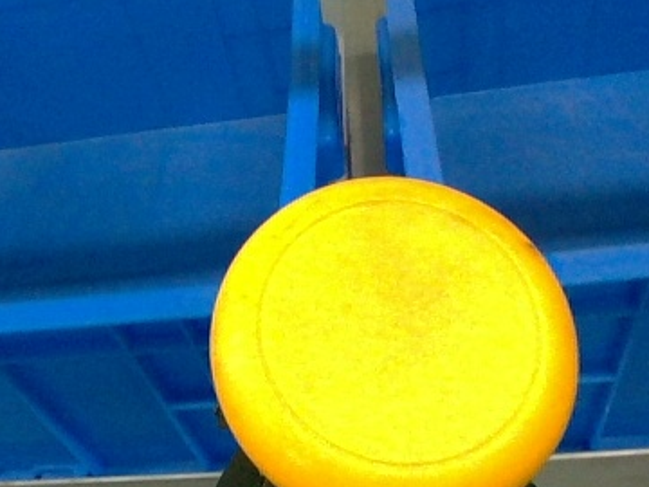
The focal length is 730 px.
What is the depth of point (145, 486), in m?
0.390
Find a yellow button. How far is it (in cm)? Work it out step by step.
Pixel: (397, 358)
Endpoints: (211, 354), (575, 354)
Size in the image = 575 - 211 = 364 px
Physical size ≈ 3.6 cm
Depth = focal length · physical size / size in the image = 730 · 3.6 / 364 = 7.2 cm
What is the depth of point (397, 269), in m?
0.072
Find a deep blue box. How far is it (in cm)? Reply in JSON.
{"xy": [621, 42], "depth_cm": 53.0}
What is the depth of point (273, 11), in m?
0.511
